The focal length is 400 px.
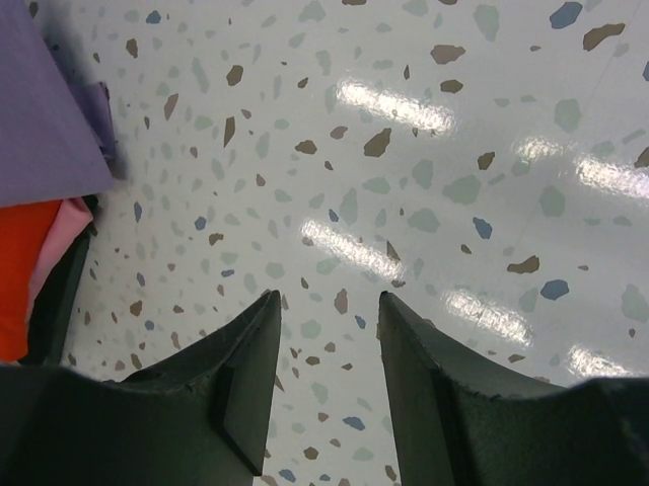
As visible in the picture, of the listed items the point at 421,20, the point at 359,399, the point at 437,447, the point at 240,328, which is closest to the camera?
the point at 437,447

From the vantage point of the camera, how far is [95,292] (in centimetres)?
47.1

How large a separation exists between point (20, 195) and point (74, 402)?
1.346 feet

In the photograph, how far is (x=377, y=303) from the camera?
0.988ft

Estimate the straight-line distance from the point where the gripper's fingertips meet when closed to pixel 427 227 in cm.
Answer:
14.5

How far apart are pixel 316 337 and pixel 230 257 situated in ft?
0.352

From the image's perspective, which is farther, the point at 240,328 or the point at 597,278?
the point at 597,278

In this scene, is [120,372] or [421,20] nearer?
[421,20]

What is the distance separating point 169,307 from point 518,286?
33.2 cm

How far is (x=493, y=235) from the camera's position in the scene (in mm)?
255

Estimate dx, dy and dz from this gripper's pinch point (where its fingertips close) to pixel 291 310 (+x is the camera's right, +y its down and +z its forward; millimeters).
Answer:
(-34, 34, 191)

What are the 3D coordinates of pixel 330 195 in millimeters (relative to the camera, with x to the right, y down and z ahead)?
(-2, -41, 305)

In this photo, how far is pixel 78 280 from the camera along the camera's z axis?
1.577 ft

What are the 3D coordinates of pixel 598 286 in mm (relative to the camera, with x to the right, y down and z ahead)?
(157, 22, 233)

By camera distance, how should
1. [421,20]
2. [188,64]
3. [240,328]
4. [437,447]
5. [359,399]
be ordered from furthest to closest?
[188,64] > [359,399] > [421,20] > [240,328] > [437,447]

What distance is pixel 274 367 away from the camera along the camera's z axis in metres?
0.133

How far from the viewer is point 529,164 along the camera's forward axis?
0.239m

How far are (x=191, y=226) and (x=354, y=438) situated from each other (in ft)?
0.791

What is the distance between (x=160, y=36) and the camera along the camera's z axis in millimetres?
357

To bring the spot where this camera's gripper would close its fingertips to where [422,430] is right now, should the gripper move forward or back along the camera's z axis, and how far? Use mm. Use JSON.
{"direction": "back", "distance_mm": 71}

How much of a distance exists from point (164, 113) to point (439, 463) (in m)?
0.386

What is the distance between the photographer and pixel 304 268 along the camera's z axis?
327 mm

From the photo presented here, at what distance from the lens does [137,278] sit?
0.430m

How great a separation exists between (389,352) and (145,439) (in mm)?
83

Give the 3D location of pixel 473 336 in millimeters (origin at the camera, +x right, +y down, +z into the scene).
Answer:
(96, 60, 272)

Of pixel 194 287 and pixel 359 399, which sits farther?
pixel 194 287

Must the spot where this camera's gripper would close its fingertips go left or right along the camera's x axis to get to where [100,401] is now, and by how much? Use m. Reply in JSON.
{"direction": "left", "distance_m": 0.022}
